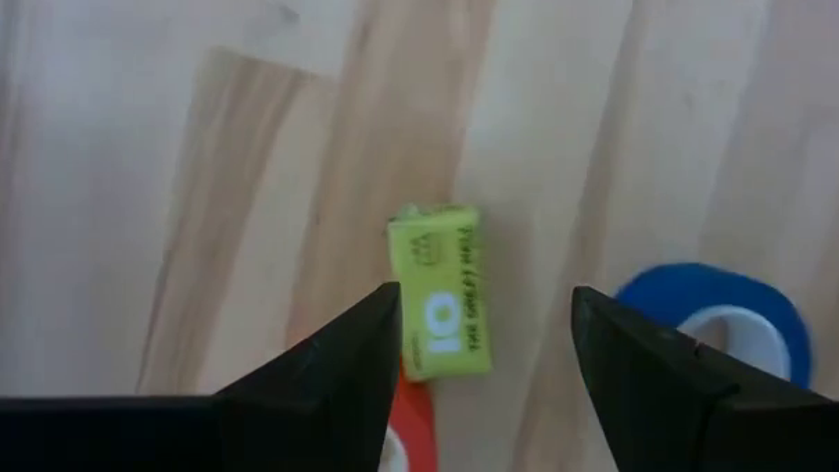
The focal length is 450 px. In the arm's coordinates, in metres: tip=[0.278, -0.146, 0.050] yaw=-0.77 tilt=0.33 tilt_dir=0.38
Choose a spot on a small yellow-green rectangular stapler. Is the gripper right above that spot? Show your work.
Small yellow-green rectangular stapler: pixel (443, 295)
Spot straight below the gripper: (465, 282)
Offset right in the image ≈ -0.008 m
Offset up in the image ≈ -0.003 m
Image right, in the arm's axes = (cos(yaw), sin(yaw)) = (cos(-0.77), sin(-0.77)) = (0.718, -0.696)
Image up, in the arm's axes = (-sin(yaw), cos(yaw)) = (0.696, 0.718)
Move = offset right · image right + offset up · image up = -0.008 · (0.718, -0.696) + (-0.003) · (0.696, 0.718) = (-0.008, 0.003) m
Goal = tip + move = (0.278, -0.146) + (-0.008, 0.003) = (0.270, -0.143) m
Distance to move = √((-0.008)² + 0.003²) = 0.009 m
Lined up (within 0.02 m)? 0.009 < 0.02, so yes
